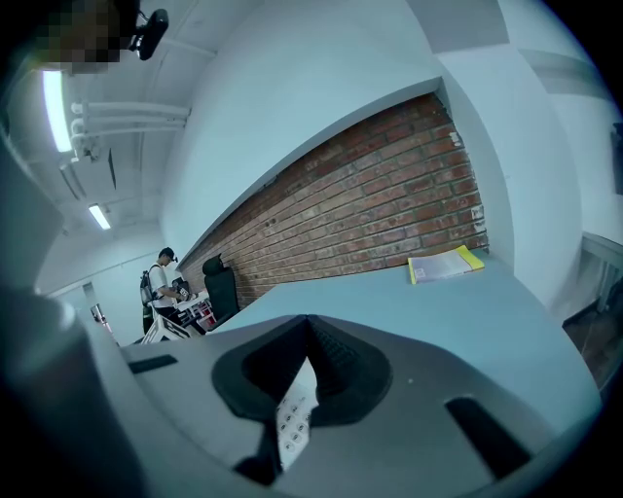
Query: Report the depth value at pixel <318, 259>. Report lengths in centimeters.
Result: Its depth is about 84.9 cm.
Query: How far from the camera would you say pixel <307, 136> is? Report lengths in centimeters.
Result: It's 54.3 cm away.
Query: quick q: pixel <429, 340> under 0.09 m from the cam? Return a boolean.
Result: False
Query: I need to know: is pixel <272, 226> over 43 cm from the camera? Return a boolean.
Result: True
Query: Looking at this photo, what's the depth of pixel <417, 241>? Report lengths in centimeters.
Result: It's roughly 55.8 cm from the lens.
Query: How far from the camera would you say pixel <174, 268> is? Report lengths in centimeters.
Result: 313.8 cm from the camera.
